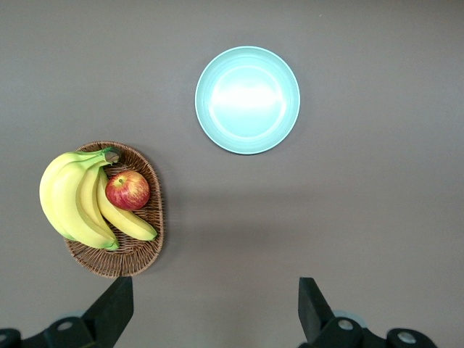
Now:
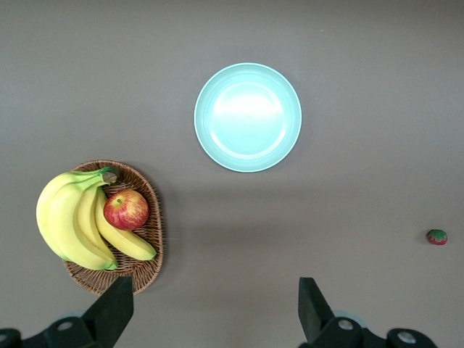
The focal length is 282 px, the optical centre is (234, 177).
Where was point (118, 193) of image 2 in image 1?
[120, 174]
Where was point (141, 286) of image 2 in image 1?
[142, 267]
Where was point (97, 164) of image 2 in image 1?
[99, 146]
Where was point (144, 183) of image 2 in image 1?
[145, 165]
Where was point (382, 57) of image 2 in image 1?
[379, 42]
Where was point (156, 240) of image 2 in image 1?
[157, 221]
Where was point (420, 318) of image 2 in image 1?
[415, 299]
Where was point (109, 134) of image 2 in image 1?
[111, 116]
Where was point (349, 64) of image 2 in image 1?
[346, 48]
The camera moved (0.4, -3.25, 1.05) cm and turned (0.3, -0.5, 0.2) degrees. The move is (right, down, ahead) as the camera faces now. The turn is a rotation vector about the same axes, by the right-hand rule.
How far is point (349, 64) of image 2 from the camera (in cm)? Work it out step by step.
Match in image 1: (346, 48)
Lens distortion: small
With the camera's turn undone = (346, 48) rotated by (-0.3, 0.5, -0.2) degrees = (348, 49)
Shift in y = 49 - 64 = -15 px
Pixels from centre = 49 - 177 = -128 px
Depth = (focal length * move down - pixels from centre * move ahead) / shift = (282 * (-3.25) - (-128) * 1.05) / (-15) = (-916.5 - (-134.4)) / (-15) = -782.1 / (-15) = 52.1 cm
